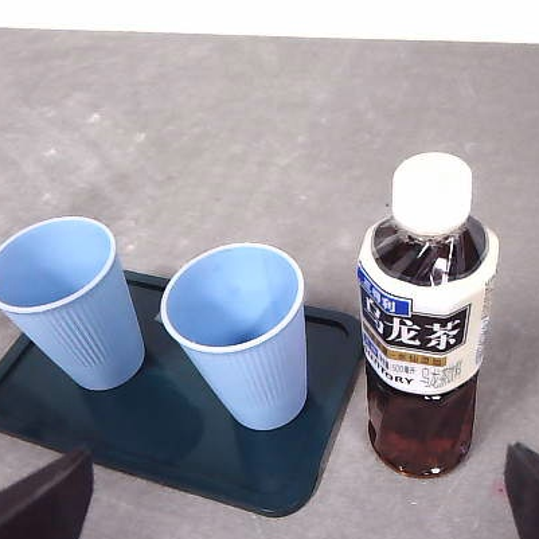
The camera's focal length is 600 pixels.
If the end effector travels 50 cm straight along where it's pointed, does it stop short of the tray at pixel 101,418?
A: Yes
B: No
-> B
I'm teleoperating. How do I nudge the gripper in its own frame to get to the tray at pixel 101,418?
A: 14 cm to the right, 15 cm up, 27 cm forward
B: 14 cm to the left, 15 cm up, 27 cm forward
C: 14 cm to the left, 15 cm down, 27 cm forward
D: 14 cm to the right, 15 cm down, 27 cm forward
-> C
